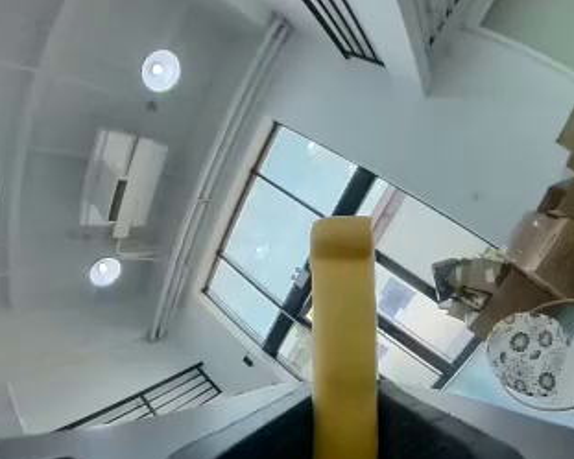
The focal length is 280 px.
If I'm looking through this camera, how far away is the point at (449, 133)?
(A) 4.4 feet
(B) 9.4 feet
B

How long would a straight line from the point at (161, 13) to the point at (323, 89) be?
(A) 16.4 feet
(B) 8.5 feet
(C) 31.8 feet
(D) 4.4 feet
B

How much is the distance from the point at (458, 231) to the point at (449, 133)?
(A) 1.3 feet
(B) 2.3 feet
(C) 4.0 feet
C

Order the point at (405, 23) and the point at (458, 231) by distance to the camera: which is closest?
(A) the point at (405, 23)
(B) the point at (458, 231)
A

